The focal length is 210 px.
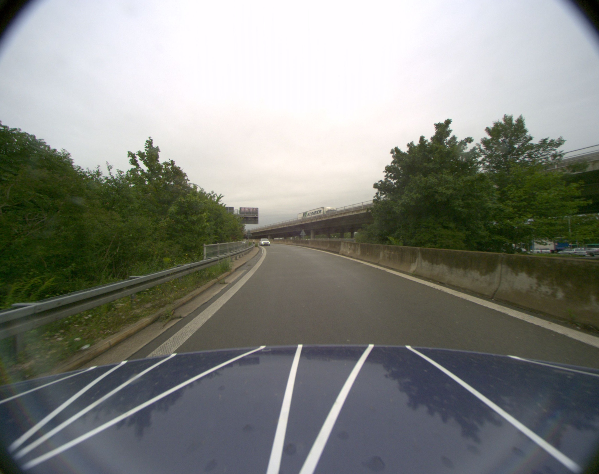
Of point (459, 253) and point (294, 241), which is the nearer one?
point (459, 253)

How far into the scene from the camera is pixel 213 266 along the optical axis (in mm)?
8817

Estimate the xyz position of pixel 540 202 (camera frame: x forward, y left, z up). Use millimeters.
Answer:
(9636, -10993, 1691)

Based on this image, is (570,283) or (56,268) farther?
(56,268)

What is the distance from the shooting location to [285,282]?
7919mm

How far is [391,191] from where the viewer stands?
13.1 meters

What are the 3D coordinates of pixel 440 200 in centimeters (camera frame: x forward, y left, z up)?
(899, -598, 166)

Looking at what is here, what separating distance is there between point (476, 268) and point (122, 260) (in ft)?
34.6

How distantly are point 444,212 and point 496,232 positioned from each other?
176 inches

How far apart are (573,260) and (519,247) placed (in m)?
34.3

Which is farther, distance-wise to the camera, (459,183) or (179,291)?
(459,183)

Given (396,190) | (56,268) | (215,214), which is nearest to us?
(56,268)

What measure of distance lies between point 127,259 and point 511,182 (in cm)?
1823

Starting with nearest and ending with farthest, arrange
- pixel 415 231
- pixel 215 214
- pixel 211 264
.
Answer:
1. pixel 211 264
2. pixel 415 231
3. pixel 215 214

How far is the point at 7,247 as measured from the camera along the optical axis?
4883mm

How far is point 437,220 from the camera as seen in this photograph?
34.5 feet

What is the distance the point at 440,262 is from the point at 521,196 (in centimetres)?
867

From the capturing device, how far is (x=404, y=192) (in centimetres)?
1172

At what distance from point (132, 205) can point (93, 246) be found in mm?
5943

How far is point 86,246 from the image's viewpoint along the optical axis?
5961 mm

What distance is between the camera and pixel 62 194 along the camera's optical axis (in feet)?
17.5

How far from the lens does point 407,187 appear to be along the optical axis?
1143 cm

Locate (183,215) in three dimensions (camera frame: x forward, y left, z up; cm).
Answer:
(1302, 724, 145)
